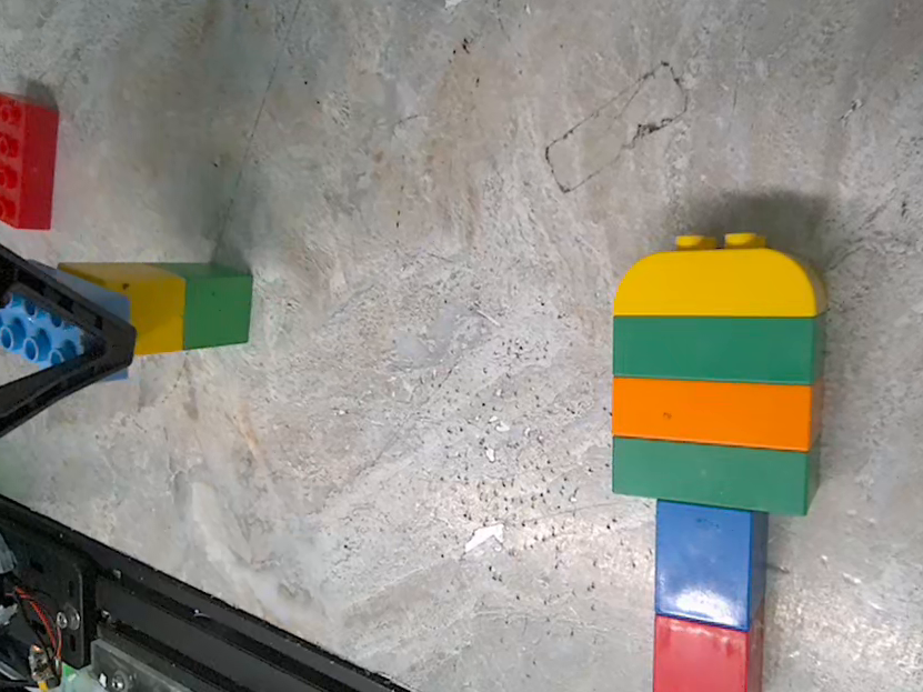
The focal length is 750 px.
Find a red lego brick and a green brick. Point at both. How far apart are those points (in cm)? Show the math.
Red lego brick: pixel (709, 663), depth ≈ 25.5 cm
Green brick: pixel (694, 473), depth ≈ 24.6 cm
Gap across the image ≈ 6.1 cm
Depth gap = 25.5 - 24.6 = 0.9 cm
Total distance = √(gap across the image² + depth gap²) = √(6.1² + 0.9²) = 6.2 cm
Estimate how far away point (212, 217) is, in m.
0.374
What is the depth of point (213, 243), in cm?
37.7
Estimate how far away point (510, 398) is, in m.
0.310
